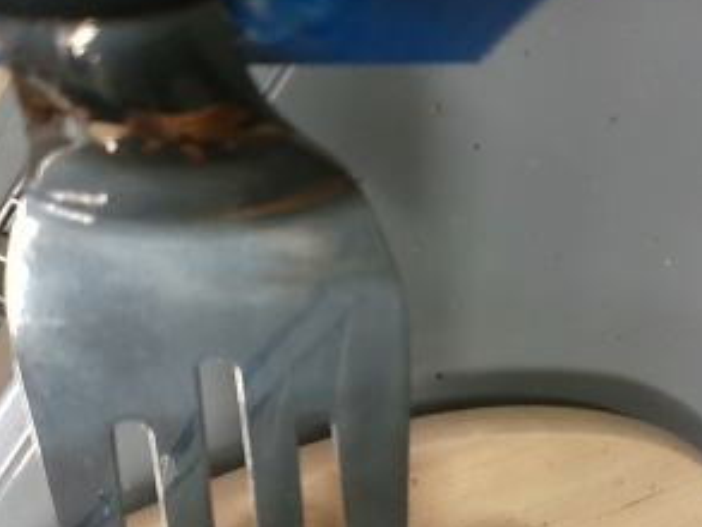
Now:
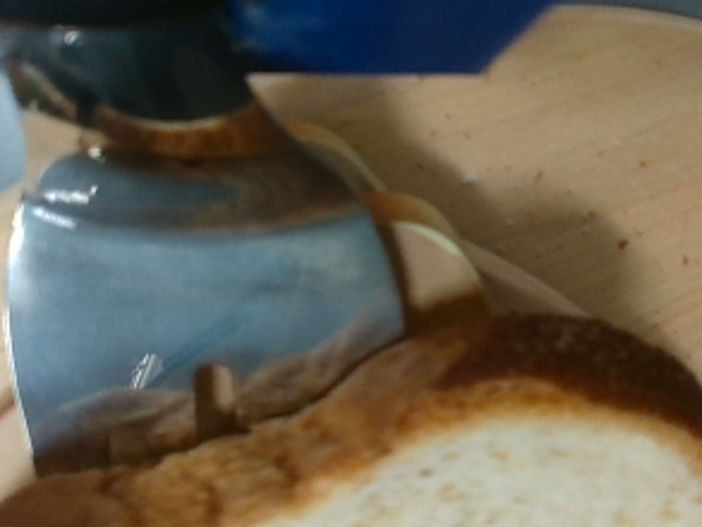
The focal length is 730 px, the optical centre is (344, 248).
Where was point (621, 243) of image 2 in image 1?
out of view
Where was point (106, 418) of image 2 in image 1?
out of view
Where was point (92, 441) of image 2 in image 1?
out of view
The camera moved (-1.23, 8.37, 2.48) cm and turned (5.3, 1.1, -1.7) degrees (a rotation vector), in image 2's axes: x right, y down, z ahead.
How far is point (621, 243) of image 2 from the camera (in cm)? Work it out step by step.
Match in image 1: out of view, so can't triangulate
Estimated depth ≈ 12.2 cm
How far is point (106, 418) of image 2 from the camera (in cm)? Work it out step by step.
Match in image 1: out of view, so can't triangulate
Estimated depth ≈ 8.2 cm
